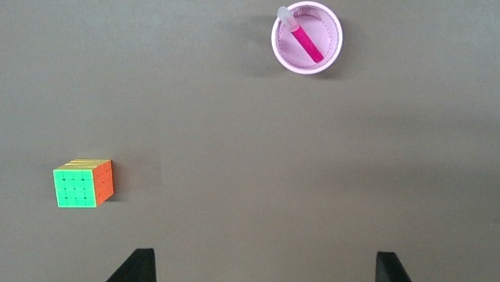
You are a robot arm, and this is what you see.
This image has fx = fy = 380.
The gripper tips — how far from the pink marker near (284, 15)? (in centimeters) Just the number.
35.3
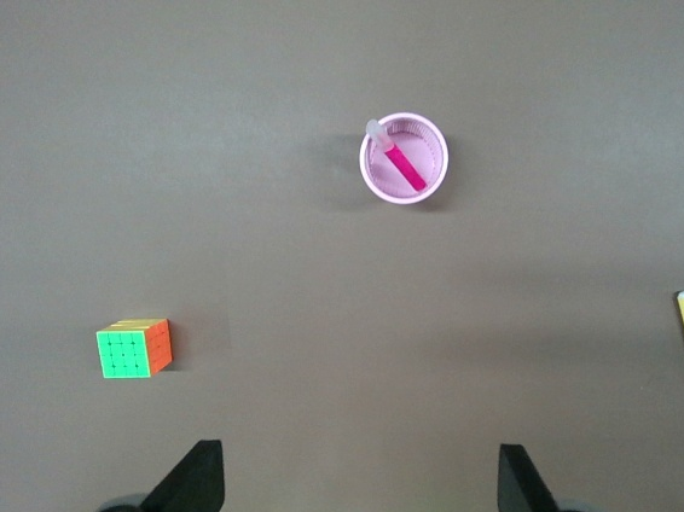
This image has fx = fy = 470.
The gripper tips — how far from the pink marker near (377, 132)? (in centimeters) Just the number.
36.6
